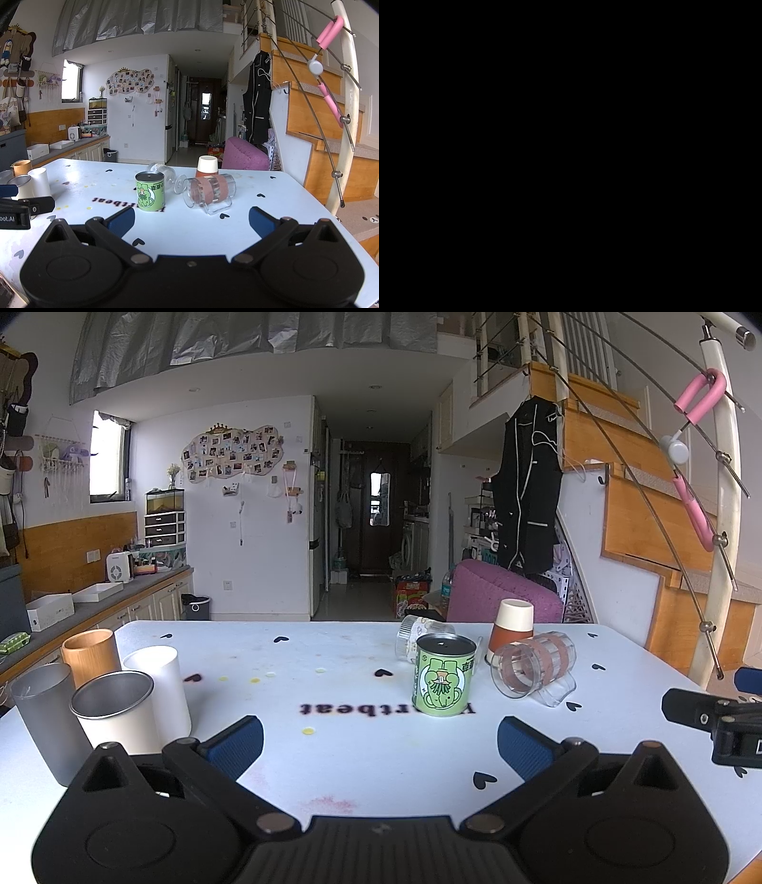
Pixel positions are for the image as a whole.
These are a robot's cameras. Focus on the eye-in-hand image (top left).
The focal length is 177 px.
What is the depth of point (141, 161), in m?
3.122
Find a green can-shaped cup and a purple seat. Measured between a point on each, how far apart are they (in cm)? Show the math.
Green can-shaped cup: pixel (149, 191), depth: about 40.5 cm
Purple seat: pixel (243, 154), depth: about 104.5 cm
Difference in the image plane: about 43.1 cm
Depth difference = 104.5 - 40.5 = 64.0 cm
Straight-line distance = sqrt(difference in the image plane^2 + depth difference^2) = sqrt(43.1^2 + 64.0^2) = 77.2 cm
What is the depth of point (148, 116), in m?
2.875
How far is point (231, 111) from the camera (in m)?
2.698
